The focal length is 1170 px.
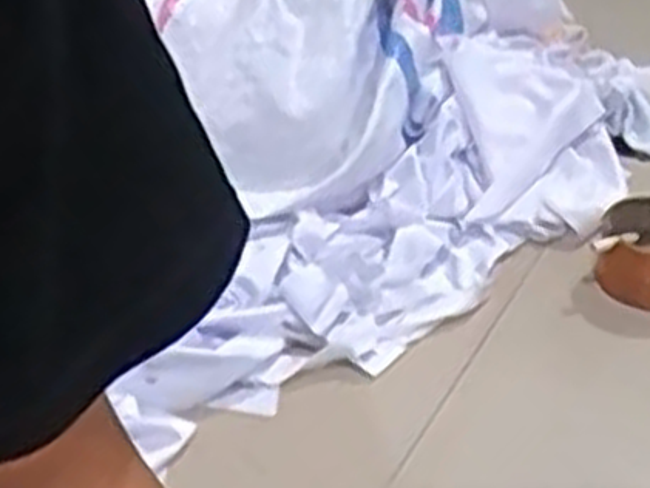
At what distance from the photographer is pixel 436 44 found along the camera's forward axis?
98.8cm

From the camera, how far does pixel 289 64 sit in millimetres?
892

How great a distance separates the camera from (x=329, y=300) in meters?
0.81

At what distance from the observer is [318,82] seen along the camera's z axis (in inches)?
34.62

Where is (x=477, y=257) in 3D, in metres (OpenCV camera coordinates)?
(0.115, 0.010, 0.876)

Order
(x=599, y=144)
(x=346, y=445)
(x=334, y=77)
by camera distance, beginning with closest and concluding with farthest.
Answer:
(x=346, y=445), (x=334, y=77), (x=599, y=144)

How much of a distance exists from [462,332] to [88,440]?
0.46 meters

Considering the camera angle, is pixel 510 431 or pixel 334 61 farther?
pixel 334 61

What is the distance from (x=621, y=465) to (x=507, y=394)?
9.0 cm

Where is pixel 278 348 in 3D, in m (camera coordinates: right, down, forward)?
(-0.030, 0.069, 0.793)

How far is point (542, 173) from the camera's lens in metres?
0.95

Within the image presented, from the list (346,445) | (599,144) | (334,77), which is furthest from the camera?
(599,144)

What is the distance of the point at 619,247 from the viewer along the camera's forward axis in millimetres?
846

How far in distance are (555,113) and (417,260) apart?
0.702 feet

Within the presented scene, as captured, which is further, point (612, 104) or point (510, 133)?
point (612, 104)

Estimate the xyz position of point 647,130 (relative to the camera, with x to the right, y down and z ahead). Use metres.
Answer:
(0.304, -0.107, 1.076)

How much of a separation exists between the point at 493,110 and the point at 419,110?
7.0 centimetres

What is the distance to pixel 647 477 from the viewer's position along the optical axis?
28.73 inches

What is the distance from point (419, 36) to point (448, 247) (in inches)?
7.75

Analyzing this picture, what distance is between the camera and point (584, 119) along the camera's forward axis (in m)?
0.99

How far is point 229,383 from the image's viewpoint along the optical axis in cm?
76.9

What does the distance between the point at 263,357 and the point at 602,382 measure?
0.23m

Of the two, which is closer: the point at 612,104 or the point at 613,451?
the point at 613,451
